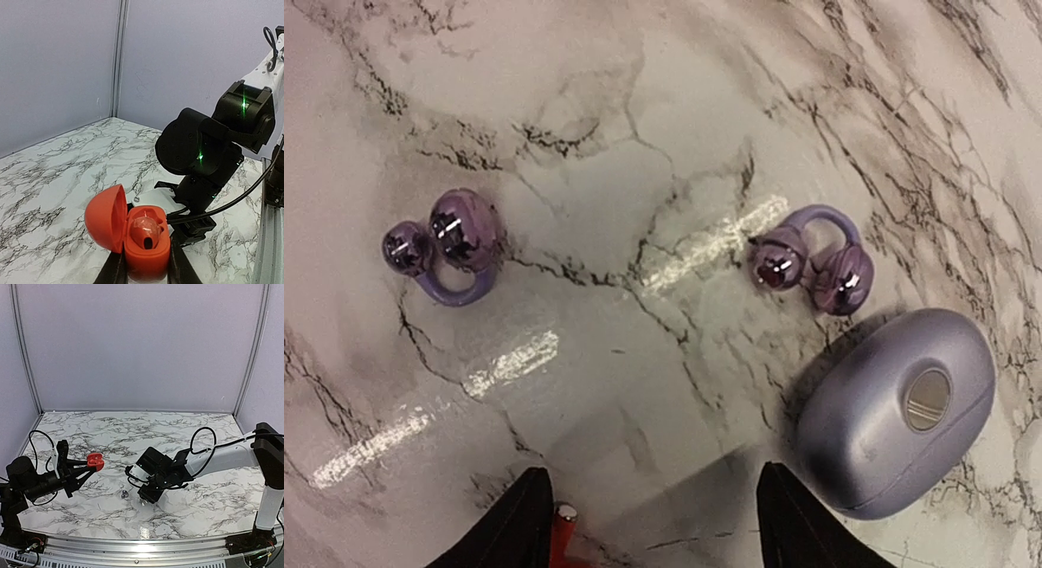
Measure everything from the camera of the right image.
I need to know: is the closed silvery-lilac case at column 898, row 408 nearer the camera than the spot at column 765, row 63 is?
yes
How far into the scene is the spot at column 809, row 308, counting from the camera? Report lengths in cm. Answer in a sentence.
The spot at column 809, row 308 is at a depth of 10.4cm.
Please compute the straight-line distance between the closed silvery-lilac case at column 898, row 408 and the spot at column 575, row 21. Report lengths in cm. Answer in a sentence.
The spot at column 575, row 21 lies at a distance from the closed silvery-lilac case at column 898, row 408 of about 13.0cm.
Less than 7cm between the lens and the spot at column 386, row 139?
no
